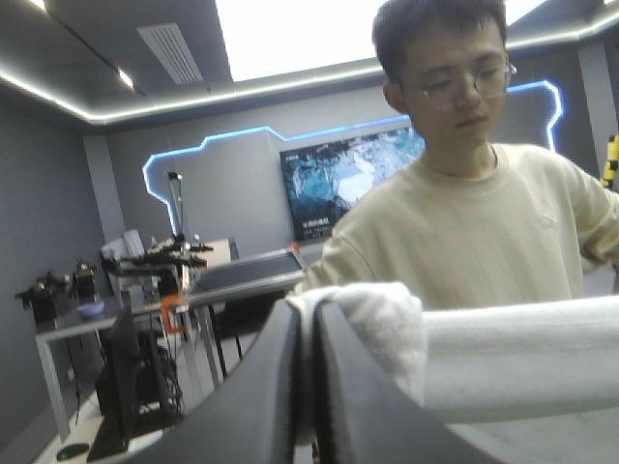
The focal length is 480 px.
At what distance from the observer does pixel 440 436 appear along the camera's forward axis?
6.4cm

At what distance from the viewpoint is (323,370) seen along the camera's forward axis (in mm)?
89

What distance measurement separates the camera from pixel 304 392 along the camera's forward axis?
0.348ft

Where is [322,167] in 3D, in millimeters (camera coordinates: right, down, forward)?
(178, -426, 5022)

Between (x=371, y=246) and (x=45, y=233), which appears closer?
(x=371, y=246)

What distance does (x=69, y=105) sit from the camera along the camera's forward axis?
4.17 m

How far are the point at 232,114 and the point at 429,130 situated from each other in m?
4.59

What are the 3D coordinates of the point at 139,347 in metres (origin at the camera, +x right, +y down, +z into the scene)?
(-0.755, 0.636, 2.194)

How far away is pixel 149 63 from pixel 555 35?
398.8 cm

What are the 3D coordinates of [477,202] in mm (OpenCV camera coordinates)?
(257, -8, 720)

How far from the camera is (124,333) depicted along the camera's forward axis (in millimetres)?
1906

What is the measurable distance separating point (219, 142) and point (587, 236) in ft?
15.00

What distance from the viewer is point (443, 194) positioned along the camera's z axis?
72.2cm

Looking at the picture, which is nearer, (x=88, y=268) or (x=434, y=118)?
(x=434, y=118)

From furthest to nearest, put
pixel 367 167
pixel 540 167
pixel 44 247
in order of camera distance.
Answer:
pixel 367 167 → pixel 44 247 → pixel 540 167

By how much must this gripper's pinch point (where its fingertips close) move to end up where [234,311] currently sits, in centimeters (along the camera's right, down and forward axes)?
(-40.6, 55.9, 260.1)

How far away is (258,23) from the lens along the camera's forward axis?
3.22 metres

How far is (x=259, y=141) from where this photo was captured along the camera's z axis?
5063 mm

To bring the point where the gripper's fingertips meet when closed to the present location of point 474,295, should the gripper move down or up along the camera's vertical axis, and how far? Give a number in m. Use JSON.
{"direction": "down", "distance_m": 0.094}

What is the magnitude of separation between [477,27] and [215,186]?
15.185 ft

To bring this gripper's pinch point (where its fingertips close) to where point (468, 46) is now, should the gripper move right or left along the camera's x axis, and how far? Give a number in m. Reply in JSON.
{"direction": "right", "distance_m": 0.199}

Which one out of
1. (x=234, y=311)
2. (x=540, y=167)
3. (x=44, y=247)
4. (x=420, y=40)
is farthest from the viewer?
(x=44, y=247)

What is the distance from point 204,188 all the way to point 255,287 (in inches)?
111.76

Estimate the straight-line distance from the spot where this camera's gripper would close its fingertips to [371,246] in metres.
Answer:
0.59

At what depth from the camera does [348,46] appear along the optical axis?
12.926ft

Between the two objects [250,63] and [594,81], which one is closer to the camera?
[250,63]

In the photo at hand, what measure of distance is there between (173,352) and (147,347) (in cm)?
71.0
